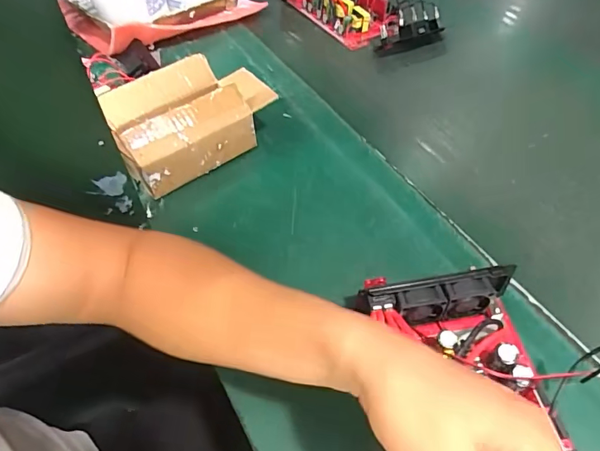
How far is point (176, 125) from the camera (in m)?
0.485
